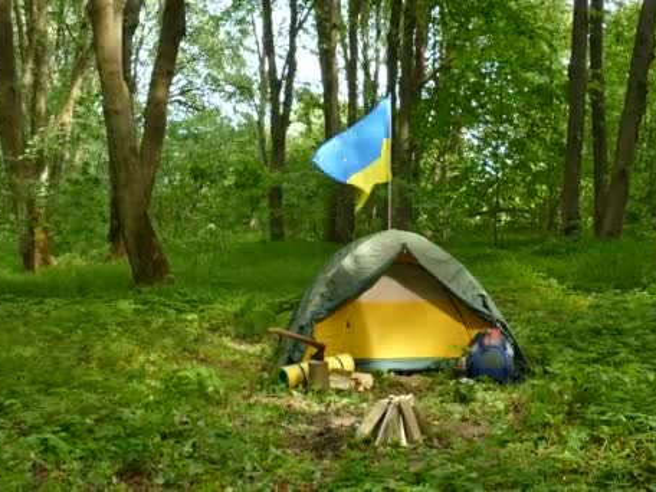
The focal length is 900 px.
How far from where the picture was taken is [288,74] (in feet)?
82.4

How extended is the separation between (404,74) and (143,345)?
10456 millimetres

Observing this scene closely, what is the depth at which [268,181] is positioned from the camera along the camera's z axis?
21574mm

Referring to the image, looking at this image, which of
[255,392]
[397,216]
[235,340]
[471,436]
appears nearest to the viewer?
[471,436]

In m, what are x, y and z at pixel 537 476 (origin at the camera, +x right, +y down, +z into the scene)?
(1.23, 1.35, 5.21)

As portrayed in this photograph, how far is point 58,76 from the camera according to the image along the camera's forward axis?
33308 mm

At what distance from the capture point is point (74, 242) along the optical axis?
743 inches

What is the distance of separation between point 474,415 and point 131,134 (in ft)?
25.1

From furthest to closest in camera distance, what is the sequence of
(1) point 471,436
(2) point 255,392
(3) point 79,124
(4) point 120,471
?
(3) point 79,124 → (2) point 255,392 → (1) point 471,436 → (4) point 120,471

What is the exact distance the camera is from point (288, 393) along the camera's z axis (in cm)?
813

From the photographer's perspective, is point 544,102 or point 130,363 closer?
point 130,363

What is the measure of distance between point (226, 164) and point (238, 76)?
1149 cm

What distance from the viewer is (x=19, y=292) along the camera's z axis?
13.1 metres

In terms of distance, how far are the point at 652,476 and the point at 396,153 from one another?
14074mm

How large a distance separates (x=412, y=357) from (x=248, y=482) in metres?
4.11

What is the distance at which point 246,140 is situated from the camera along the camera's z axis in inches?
1331

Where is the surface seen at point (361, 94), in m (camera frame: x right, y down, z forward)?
(1.13, -5.08, 29.98)

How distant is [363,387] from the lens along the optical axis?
8.44 m

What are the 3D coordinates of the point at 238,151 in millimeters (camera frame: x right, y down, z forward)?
(-3138, -3296, 31524)

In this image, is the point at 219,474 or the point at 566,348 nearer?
the point at 219,474

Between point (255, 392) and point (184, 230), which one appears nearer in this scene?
point (255, 392)

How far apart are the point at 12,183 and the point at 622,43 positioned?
66.2 ft

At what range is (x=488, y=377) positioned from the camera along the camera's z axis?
331 inches
